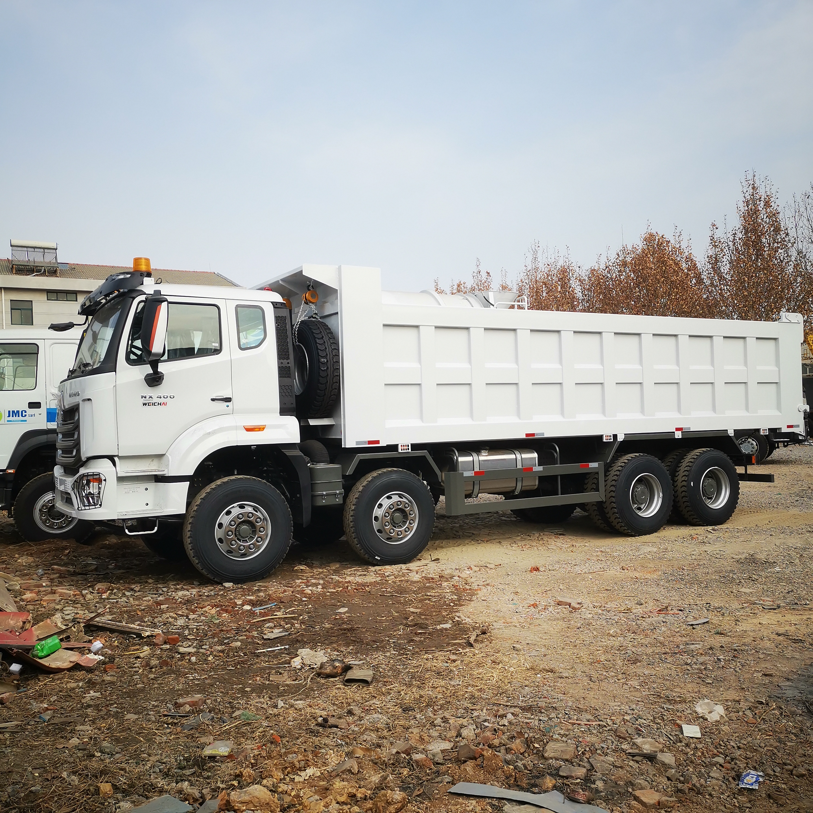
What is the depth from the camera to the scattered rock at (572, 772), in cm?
331.6
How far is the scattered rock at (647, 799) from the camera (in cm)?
311.3
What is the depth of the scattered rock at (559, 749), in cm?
349.4
